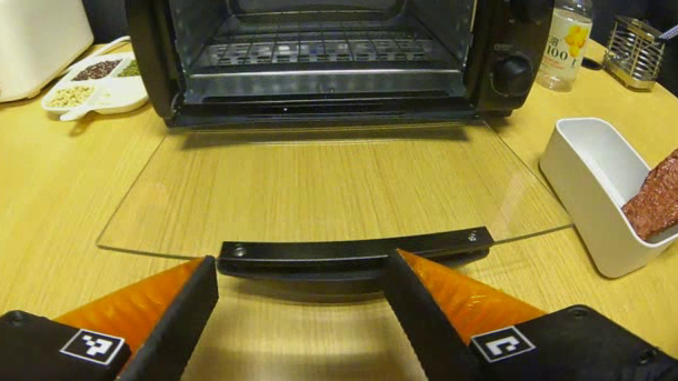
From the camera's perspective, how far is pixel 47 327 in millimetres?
69

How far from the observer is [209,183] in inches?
9.70

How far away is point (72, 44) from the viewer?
0.369 m

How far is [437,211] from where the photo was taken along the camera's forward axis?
0.232 meters

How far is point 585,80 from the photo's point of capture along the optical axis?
373 millimetres

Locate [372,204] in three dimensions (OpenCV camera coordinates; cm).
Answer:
(2.3, 1.1, 23.7)

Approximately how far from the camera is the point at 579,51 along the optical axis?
11.80 inches

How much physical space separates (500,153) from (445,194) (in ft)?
0.250

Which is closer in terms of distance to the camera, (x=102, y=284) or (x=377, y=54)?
(x=102, y=284)

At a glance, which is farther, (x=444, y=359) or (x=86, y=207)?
(x=86, y=207)

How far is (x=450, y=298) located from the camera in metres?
0.116

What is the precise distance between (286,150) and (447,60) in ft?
0.527

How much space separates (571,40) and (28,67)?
638 millimetres

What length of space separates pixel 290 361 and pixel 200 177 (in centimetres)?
16.3

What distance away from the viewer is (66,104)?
288 millimetres

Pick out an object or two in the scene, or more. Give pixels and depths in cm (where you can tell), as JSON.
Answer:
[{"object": "electric oven", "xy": [336, 18], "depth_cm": 37.6}, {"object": "small bottle", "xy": [570, 22], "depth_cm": 27.9}, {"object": "white toaster", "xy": [21, 34], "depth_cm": 25.6}, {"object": "white tray", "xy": [595, 179], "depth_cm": 18.0}, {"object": "wire holder", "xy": [635, 51]}]

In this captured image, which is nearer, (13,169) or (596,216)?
(596,216)

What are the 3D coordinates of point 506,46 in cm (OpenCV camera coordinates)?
(13.0, -11.5, 22.6)
